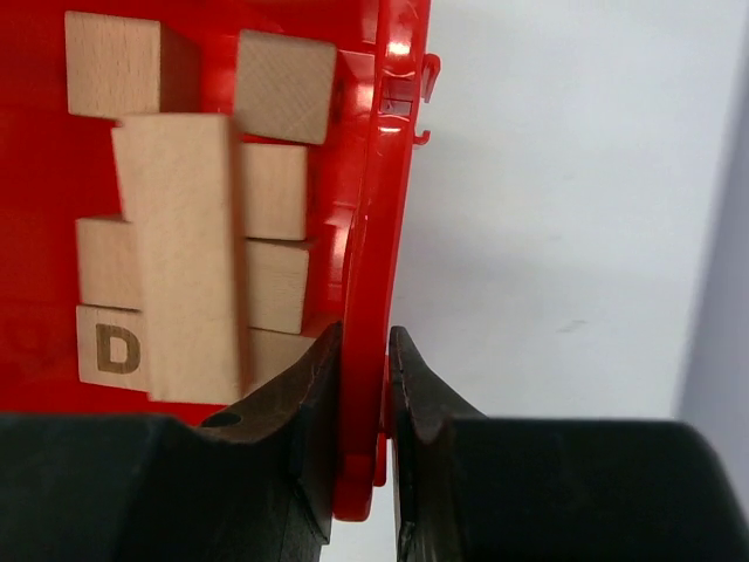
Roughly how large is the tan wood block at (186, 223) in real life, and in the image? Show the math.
True size: about 10.1 cm
Edges: (180, 115), (197, 402)
Size in the image = sqrt((197 - 180)^2 + (402 - 115)^2) = 288 px
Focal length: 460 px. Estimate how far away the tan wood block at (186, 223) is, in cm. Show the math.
Distance from the camera = focal length * true size / size in the image = 460 * 10.1 / 288 = 16.1 cm
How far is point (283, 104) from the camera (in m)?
0.165
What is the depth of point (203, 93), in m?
0.185
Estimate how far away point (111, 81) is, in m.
0.162
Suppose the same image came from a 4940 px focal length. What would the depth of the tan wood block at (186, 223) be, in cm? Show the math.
Distance from the camera = focal length * true size / size in the image = 4940 * 10.1 / 288 = 173.2 cm
